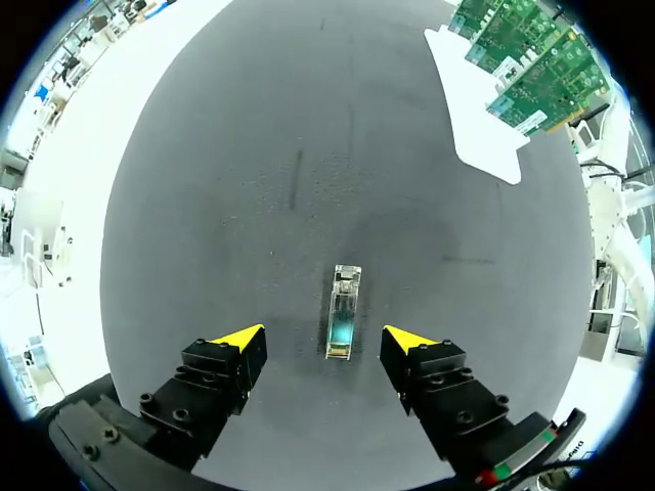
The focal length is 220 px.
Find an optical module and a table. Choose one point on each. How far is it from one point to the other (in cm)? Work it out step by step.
Optical module: at (344, 313), depth ≈ 11.7 cm
Table: at (257, 153), depth ≈ 13.0 cm
Offset across the image ≈ 11.6 cm
Depth offset = 13.0 − 11.7 = 1.3 cm
Straight-line distance = √(offset across the image² + depth offset²) = √(11.6² + 1.3²) = 11.7 cm
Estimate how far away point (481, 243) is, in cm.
13.2
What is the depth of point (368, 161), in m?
0.133
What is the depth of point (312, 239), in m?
0.127
